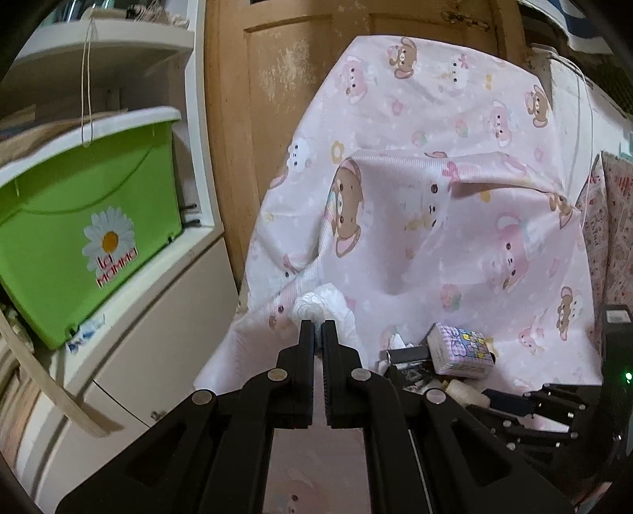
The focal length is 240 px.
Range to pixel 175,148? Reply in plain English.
Estimated at 44.0 centimeters.
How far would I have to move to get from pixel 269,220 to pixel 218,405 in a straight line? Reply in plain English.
Around 26.9 centimeters.
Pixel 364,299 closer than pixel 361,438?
No.
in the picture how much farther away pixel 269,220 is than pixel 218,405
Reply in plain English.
My estimate is 24.6 centimeters.
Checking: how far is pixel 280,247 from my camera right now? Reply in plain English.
30.6 centimeters.
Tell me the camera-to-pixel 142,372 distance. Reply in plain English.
I'd estimate 30.6 centimeters.
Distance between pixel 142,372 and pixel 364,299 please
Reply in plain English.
approx 37.9 centimeters
